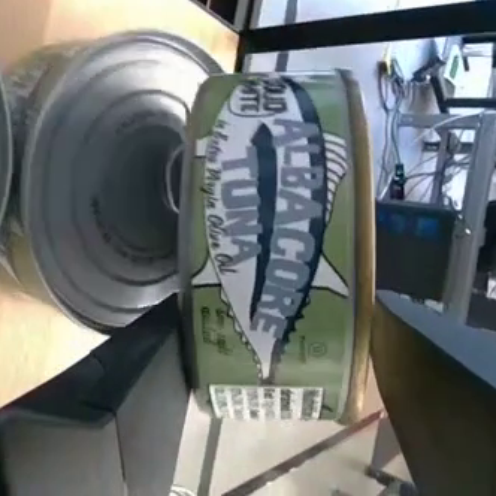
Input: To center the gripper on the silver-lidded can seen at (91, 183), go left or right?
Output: Left, that's it.
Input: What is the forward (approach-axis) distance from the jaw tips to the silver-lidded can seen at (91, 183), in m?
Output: About 0.006 m.
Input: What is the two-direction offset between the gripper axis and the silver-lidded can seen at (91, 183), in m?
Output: Go 0.043 m to the left and 0.028 m up.
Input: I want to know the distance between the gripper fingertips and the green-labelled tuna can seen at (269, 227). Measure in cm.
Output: 2.7 cm from the fingertips.
